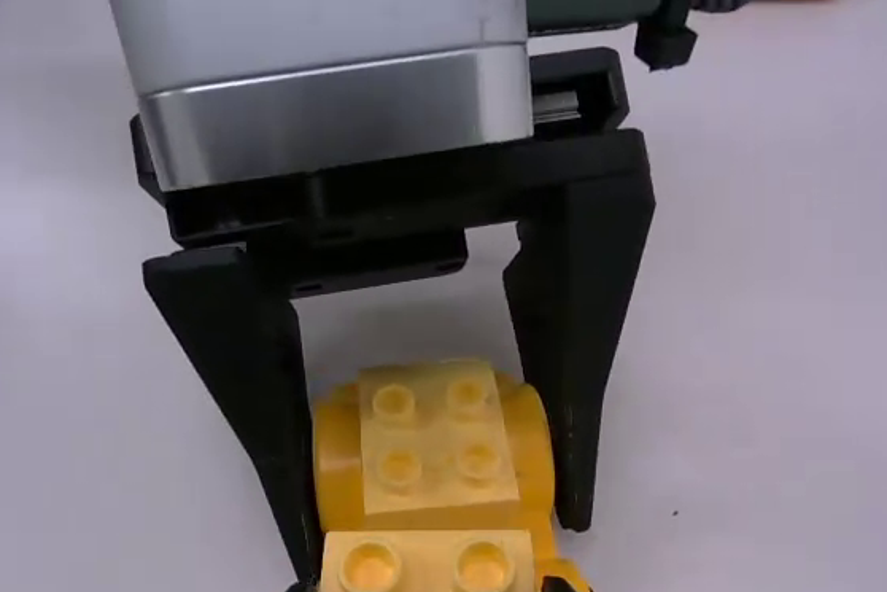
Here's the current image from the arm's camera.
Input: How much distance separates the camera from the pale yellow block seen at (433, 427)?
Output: 13.0 centimetres.
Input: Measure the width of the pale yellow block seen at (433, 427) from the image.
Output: 3.0 centimetres.
